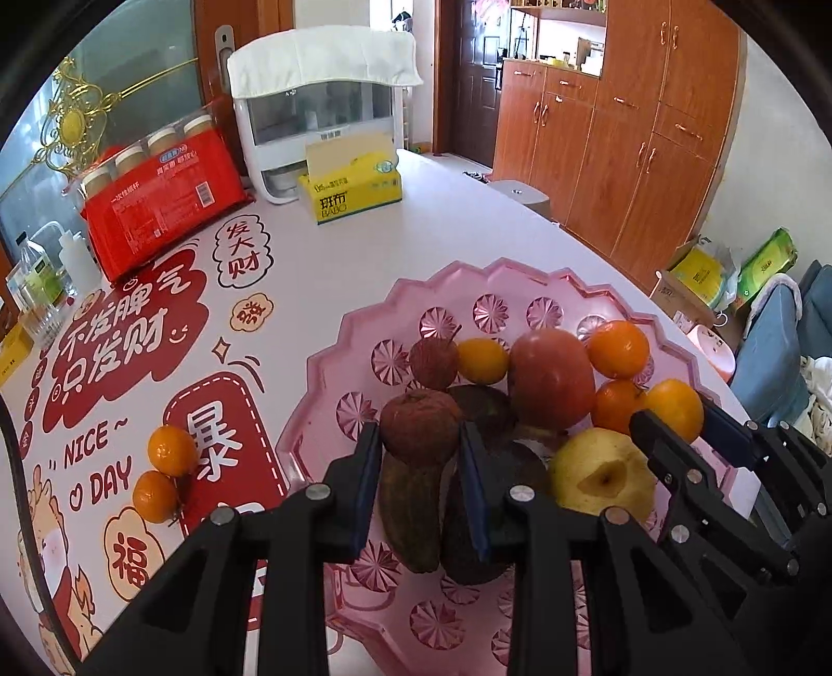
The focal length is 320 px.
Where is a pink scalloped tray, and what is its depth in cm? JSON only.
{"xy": [468, 281], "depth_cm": 22.5}
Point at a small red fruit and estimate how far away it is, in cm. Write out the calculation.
Location: (433, 362)
Edge pixels: (408, 358), (459, 367)
Size in the image = sqrt((459 - 408)^2 + (367 - 358)^2) = 52 px
Physical size: about 3.1 cm
Depth = focal length * physical size / size in the image = 320 * 3.1 / 52 = 19.1 cm
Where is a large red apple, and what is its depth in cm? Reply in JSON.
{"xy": [554, 377], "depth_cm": 17.3}
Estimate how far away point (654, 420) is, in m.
0.107
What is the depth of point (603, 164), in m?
1.222
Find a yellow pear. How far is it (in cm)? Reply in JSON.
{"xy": [598, 476], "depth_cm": 13.9}
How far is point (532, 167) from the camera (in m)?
1.632
